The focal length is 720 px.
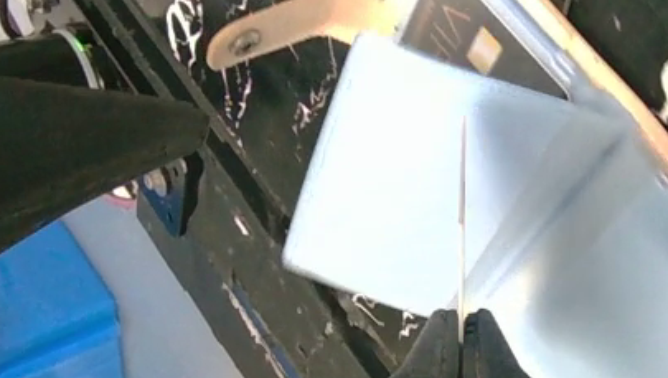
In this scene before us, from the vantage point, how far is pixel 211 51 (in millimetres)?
213

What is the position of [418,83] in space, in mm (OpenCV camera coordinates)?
(20, -24, 163)

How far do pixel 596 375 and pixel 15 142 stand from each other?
0.159 metres

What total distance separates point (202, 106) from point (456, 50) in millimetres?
192

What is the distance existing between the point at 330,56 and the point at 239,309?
0.612ft

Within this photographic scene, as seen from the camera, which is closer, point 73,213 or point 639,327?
point 639,327

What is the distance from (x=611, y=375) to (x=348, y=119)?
9.5 centimetres

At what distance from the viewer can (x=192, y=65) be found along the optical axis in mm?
353

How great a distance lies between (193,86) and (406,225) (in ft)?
0.658

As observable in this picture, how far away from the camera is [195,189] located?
40.4 centimetres

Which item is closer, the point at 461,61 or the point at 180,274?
the point at 461,61

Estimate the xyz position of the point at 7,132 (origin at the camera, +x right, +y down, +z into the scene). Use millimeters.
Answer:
(-79, -13, 195)

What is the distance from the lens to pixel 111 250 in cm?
57.6

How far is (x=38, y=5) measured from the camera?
1.586 feet

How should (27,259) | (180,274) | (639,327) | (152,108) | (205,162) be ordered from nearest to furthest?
(639,327), (152,108), (205,162), (180,274), (27,259)

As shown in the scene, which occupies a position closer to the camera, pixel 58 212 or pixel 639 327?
pixel 639 327

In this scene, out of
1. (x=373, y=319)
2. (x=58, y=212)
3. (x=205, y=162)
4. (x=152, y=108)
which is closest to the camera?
(x=58, y=212)

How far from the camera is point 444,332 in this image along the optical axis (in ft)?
0.400

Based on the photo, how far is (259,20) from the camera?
0.213m

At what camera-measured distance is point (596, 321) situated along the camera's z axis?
0.177 metres

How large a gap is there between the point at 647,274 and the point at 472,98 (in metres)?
0.059

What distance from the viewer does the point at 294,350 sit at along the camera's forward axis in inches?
14.65

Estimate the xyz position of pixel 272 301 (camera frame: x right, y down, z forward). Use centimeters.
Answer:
(-2.9, 5.7, 37.3)
